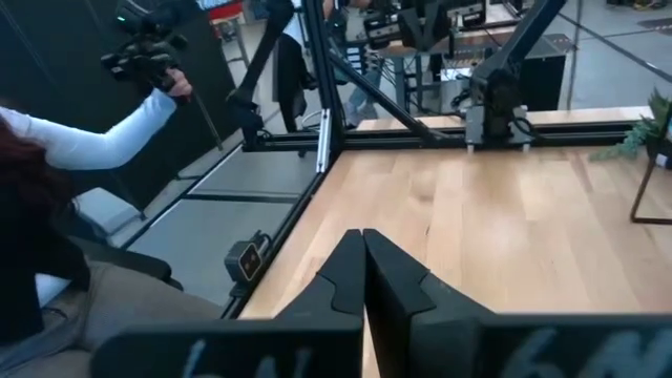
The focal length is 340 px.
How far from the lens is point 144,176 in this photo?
291.7 cm

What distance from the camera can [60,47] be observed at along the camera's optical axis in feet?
7.525

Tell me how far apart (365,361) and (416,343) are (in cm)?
35.6

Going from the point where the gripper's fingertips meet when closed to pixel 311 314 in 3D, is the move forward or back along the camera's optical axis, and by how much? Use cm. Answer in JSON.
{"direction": "back", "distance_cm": 5.1}

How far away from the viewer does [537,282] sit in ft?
1.399

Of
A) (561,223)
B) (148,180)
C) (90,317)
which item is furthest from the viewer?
(148,180)

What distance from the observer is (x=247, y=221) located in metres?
2.491

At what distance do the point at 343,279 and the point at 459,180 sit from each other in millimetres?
626

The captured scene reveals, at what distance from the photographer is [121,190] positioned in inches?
107.42

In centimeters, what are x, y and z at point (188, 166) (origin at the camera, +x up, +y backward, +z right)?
(20.0, -335.2, -143.0)

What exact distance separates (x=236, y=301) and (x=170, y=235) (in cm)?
230.8

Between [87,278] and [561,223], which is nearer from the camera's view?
[561,223]

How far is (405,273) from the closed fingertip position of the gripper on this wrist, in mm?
34

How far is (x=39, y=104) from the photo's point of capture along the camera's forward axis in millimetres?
2201

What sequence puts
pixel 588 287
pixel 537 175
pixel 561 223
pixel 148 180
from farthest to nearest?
1. pixel 148 180
2. pixel 537 175
3. pixel 561 223
4. pixel 588 287

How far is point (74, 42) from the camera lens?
2370 millimetres

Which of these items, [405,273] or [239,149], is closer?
[405,273]

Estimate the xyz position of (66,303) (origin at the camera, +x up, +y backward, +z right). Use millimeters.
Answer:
(-235, -678, -536)

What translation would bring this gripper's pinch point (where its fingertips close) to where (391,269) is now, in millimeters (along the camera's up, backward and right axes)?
(-1, 28, 3)

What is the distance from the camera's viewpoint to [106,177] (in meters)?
2.628

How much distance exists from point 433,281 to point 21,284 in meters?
0.808

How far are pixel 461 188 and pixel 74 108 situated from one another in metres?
2.770

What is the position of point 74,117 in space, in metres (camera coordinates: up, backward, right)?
(0.491, -2.388, -1.834)

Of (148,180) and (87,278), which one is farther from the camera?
(148,180)

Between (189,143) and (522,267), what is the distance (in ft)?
11.038

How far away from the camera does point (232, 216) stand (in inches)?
102.00

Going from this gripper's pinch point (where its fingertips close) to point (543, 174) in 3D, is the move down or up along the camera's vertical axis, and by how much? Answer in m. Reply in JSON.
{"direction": "up", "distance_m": 0.040}
